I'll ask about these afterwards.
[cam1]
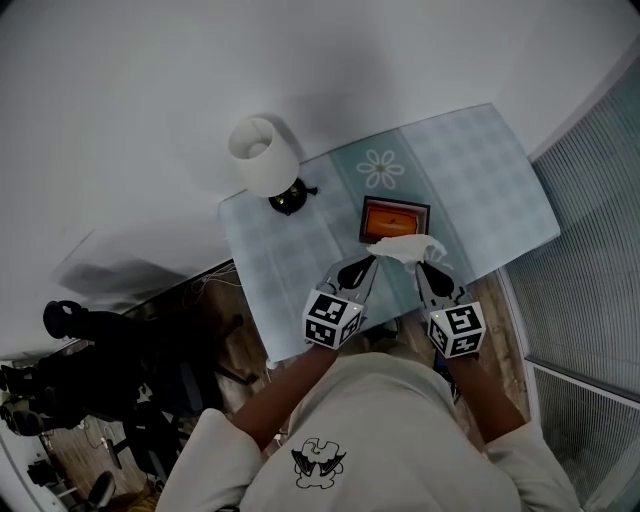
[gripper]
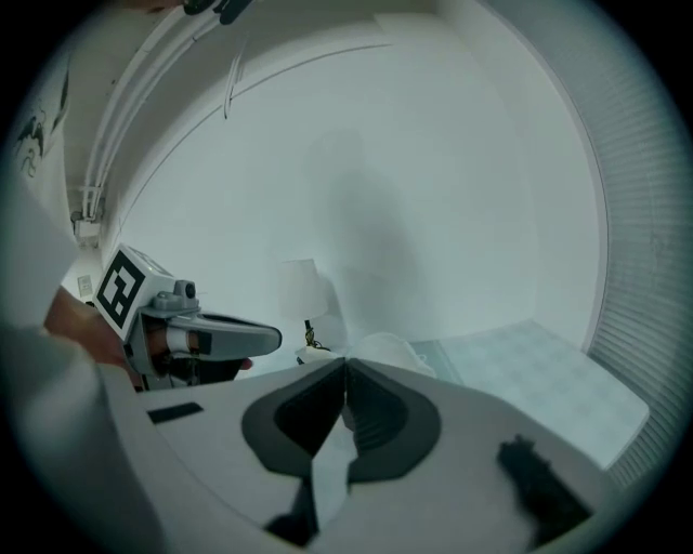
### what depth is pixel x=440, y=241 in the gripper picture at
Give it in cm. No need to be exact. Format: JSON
{"answer_cm": 51}

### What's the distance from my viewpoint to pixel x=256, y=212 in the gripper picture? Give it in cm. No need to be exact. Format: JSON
{"answer_cm": 61}

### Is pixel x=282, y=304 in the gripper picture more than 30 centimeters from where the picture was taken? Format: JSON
{"answer": true}

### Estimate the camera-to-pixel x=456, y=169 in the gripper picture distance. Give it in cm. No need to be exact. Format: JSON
{"answer_cm": 45}

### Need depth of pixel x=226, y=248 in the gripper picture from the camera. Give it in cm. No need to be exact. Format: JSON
{"answer_cm": 66}

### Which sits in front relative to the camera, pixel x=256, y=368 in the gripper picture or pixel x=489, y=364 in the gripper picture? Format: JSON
{"answer": "pixel x=489, y=364 in the gripper picture"}

